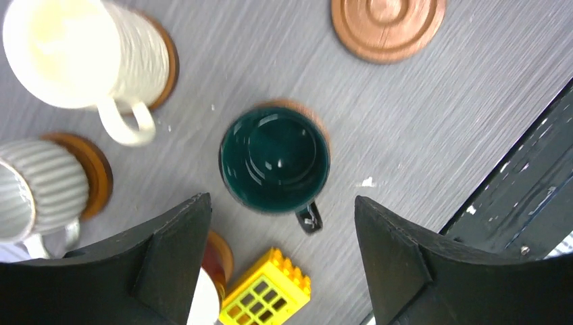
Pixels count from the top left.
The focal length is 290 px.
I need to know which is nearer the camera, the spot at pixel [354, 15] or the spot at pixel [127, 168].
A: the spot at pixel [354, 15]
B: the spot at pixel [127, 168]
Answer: A
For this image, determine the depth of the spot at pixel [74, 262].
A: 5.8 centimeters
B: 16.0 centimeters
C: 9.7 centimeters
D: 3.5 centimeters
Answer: A
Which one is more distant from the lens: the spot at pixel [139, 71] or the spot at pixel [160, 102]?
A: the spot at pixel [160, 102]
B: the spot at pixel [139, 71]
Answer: A
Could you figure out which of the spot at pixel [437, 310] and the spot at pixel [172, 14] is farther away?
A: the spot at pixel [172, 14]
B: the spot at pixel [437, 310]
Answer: A
